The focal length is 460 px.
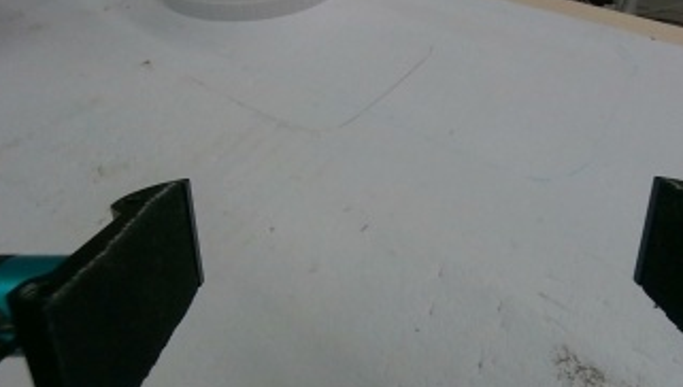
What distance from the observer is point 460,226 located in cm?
22.0

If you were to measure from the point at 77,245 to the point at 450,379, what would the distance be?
0.178 metres

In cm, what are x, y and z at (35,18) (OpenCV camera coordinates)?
(-26.1, -15.0, 40.3)

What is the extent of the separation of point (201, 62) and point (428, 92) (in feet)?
0.545

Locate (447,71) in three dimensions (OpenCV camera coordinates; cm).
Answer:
(7.4, -8.5, 31.4)

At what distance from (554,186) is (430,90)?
10.5 cm

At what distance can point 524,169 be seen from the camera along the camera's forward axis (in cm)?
24.5

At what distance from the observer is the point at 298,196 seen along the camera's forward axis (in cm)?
24.0

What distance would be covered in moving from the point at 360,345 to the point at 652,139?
207 millimetres

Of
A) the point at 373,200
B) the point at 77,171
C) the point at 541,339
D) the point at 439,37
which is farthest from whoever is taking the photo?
the point at 439,37

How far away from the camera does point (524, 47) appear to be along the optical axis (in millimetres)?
332

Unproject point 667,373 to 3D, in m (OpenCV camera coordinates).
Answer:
(0.121, 0.067, 0.167)

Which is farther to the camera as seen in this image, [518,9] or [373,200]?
[518,9]

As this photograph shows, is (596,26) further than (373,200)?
Yes

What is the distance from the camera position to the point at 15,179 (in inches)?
10.23

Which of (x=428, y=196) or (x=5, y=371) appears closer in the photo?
(x=5, y=371)

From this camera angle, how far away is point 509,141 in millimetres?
261

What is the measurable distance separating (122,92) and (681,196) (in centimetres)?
32.2

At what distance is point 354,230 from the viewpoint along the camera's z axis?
0.222 meters

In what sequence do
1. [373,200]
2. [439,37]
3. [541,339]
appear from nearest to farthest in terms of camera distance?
[541,339], [373,200], [439,37]

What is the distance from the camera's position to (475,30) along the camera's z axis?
35.4cm

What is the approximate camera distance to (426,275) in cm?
20.2

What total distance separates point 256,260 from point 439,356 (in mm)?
90
